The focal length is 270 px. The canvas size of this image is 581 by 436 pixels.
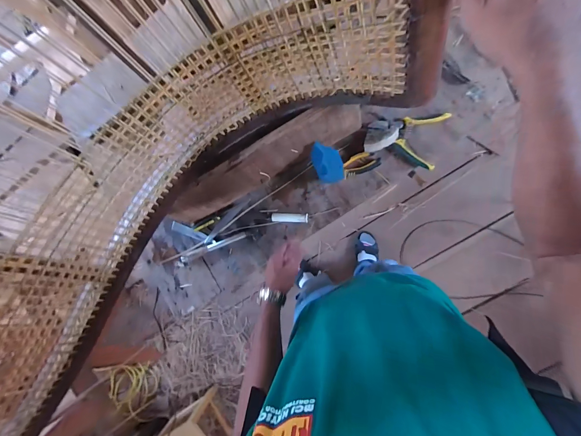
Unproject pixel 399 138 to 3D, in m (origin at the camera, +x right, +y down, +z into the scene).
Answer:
(0.264, -0.191, 0.654)

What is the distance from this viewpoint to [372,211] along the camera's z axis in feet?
4.446

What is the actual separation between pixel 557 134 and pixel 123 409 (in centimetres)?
212.9

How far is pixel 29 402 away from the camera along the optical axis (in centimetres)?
50.9

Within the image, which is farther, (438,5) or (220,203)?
(220,203)

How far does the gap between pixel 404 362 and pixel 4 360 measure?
62.2 centimetres

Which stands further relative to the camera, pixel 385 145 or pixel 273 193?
pixel 273 193

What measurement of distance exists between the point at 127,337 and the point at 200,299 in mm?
1159

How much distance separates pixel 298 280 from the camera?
137.9 cm

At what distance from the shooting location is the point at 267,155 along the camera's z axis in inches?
24.31

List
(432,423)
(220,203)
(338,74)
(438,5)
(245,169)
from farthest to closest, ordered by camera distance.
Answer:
(220,203) > (245,169) > (338,74) > (438,5) > (432,423)

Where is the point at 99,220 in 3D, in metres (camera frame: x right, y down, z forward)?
(-0.354, 0.005, 0.502)

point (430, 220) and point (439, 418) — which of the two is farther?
point (430, 220)

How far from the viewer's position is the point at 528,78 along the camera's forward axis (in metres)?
0.250

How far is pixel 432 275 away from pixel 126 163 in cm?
135.7

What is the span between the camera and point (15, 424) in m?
0.500

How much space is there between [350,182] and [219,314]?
118.5cm

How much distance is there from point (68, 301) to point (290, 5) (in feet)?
2.056

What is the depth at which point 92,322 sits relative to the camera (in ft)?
1.813

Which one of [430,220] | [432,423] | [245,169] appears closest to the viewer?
[432,423]

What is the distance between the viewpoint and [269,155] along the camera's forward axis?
62.3 centimetres

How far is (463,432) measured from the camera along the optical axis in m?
0.194

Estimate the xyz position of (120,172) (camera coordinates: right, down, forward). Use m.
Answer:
(-0.307, -0.082, 0.490)
